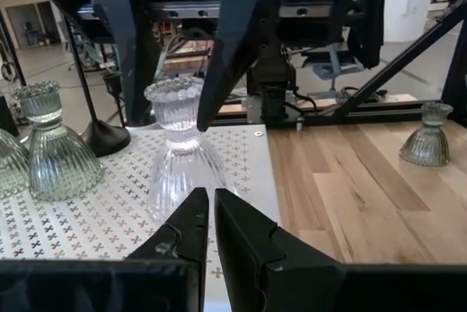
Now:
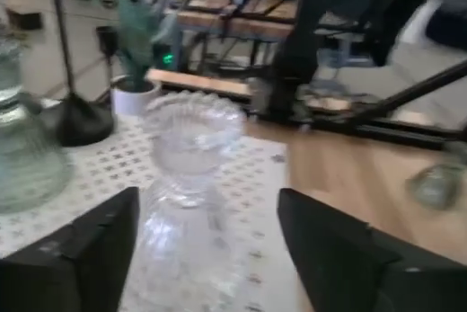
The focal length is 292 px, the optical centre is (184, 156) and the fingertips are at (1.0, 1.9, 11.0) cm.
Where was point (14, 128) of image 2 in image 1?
[61, 139]
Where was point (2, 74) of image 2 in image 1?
[50, 101]
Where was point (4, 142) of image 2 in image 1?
[56, 150]
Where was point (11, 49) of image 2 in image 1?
[54, 83]
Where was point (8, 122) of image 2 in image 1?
[56, 136]
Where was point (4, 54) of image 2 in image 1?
[51, 86]
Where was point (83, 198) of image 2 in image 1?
[115, 183]
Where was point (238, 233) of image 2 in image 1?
[232, 181]
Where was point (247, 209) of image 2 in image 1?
[236, 167]
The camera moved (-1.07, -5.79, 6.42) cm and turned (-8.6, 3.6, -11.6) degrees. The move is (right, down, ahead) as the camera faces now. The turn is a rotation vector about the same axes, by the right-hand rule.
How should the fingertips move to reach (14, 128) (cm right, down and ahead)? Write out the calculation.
In image 1: (61, 139)
Lens distortion: small
Corrected for the turn = (61, 139) rotated by (8.6, -3.6, 11.6) degrees = (46, 65)
Parallax in y = 65 - 128 = -63 px
Pixels from centre = 65 - 156 = -91 px
Depth = (focal length * move down - pixels from centre * move ahead) / parallax = (292 * (-5.79) - (-91) * 6.42) / (-63) = (-1690.68 - (-584.22)) / (-63) = -1106.46 / (-63) = 17.6 cm
Right of the camera = (x - centre x) * depth / focal length = (14 - 184) * 17.6 / 292 = -10.2 cm
Down from the camera = (y - centre y) * depth / focal length = (128 - 156) * 17.6 / 292 = -1.7 cm
From the fingertips = (right, down, depth) - fingertips = (-10.2, -1.7, 17.6) - (1.0, 1.9, 11.0) = (-11.2, -3.6, 6.6) cm
Between the fingers? no
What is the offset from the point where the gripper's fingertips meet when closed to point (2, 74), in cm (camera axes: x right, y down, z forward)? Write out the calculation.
In image 1: (50, 101)
Lens distortion: small
Corrected for the turn = (50, 101) rotated by (8.6, -3.6, 11.6) degrees = (40, 21)
Parallax in y = 21 - 74 = -53 px
Pixels from centre = 21 - 156 = -135 px
Depth = (focal length * move down - pixels from centre * move ahead) / parallax = (292 * (-5.79) - (-135) * 6.42) / (-53) = (-1690.68 - (-866.7)) / (-53) = -823.98 / (-53) = 15.5 cm
Right of the camera = (x - centre x) * depth / focal length = (2 - 184) * 15.5 / 292 = -9.7 cm
Down from the camera = (y - centre y) * depth / focal length = (74 - 156) * 15.5 / 292 = -4.4 cm
From the fingertips = (right, down, depth) - fingertips = (-9.7, -4.4, 15.5) - (1.0, 1.9, 11.0) = (-10.7, -6.3, 4.5) cm
Between the fingers? no
